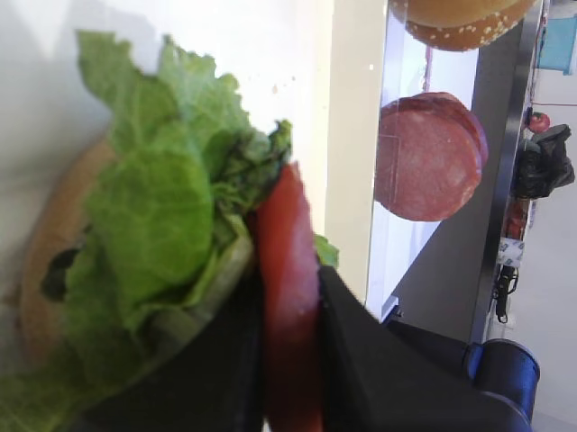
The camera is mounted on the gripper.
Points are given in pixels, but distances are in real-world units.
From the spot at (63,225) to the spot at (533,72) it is 1423 millimeters.
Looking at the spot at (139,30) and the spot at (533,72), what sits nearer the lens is the spot at (139,30).
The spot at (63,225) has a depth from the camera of 96 millimeters.
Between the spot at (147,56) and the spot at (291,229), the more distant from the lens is the spot at (147,56).
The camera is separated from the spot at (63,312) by 88 millimeters.
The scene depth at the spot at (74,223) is 95 millimeters.
